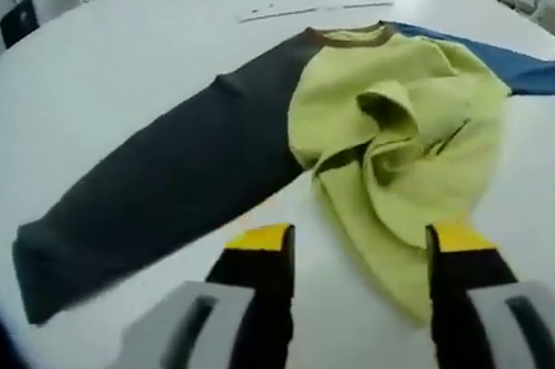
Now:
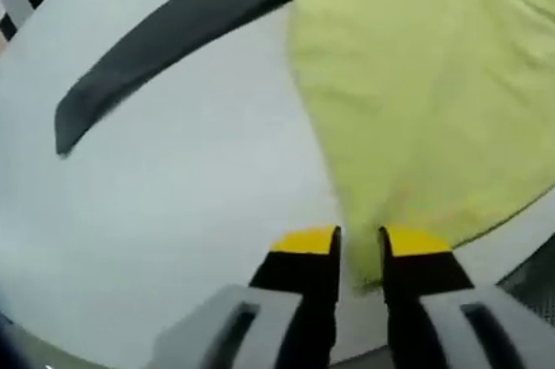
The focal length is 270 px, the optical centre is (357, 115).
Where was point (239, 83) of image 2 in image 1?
hidden
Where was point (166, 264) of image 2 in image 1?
out of view
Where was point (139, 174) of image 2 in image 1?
out of view
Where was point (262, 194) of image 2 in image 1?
out of view
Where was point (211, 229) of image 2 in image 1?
out of view
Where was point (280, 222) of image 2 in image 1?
out of view
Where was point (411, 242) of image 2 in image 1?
on the gripper
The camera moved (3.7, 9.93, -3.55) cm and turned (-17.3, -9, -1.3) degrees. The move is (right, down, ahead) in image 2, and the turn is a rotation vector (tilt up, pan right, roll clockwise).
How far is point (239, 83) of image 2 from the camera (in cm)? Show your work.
Match in image 1: hidden, so can't triangulate
Depth: about 18.2 cm
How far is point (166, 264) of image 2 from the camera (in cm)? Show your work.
Match in image 1: out of view, so can't triangulate
Depth: about 11.4 cm
